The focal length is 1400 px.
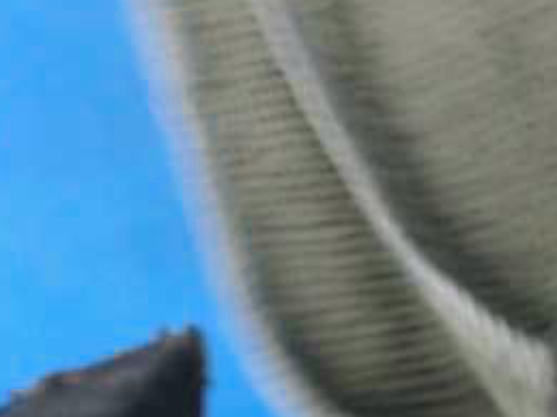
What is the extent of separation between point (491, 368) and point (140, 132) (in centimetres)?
6.4

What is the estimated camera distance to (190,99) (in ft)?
0.709

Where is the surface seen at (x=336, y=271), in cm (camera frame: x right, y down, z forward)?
(0.9, 1.0, 21.5)

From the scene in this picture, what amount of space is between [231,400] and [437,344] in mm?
37

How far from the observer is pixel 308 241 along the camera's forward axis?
215mm

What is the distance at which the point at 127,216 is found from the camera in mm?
217

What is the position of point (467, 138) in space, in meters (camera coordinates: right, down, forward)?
(0.029, -0.011, 0.211)

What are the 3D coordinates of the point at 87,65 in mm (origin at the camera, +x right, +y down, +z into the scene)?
(-29, -22, 217)

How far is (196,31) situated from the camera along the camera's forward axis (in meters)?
0.216

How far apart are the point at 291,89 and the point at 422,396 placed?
5.1 cm

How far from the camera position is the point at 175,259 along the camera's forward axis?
0.217m

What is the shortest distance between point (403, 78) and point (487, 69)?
1.3cm

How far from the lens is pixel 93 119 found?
0.714 ft

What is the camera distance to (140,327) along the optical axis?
219mm

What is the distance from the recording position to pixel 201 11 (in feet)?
0.707

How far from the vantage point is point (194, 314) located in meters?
0.217

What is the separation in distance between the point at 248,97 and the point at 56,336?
0.048m

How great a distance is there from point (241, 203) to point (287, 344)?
2.3cm
